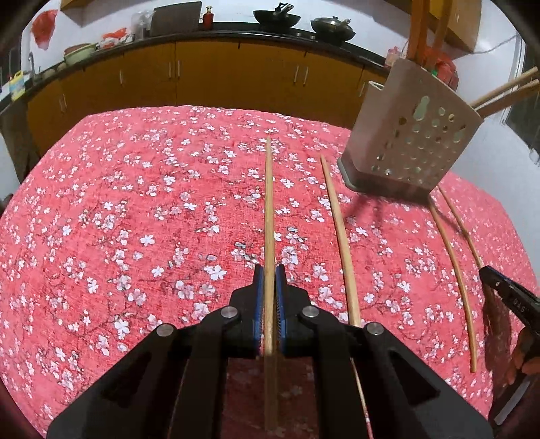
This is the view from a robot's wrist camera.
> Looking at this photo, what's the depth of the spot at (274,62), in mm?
about 941 mm
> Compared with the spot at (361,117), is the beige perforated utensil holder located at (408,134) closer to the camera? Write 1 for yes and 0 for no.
1
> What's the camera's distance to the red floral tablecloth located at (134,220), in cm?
about 13.8 cm
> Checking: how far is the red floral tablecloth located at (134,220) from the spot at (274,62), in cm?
about 120.8 cm
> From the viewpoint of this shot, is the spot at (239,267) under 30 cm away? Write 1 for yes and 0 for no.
1
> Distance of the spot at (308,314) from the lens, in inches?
about 2.9 in
